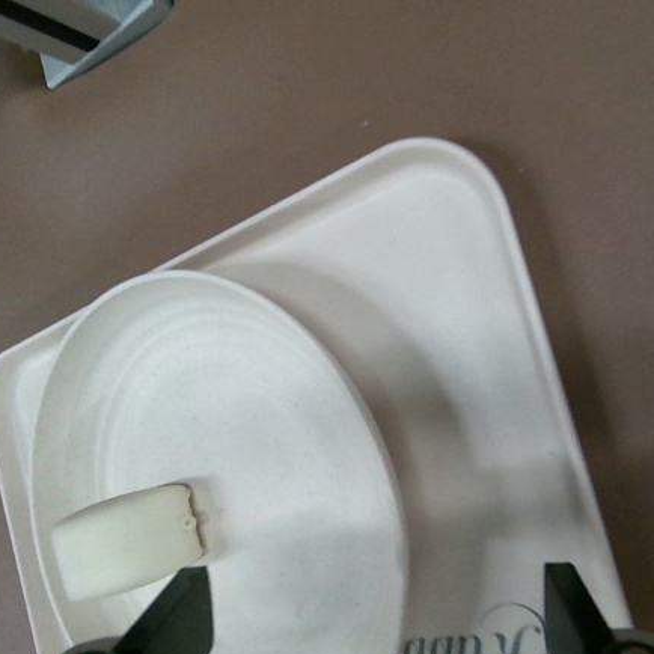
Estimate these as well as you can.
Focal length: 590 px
- open gripper how much for the bun in centimetres?
= 3.5
- I want to know how far the bun is from the camera. [centimetres]
= 22.1
- what depth is the plate at
[centimetres]
= 22.9
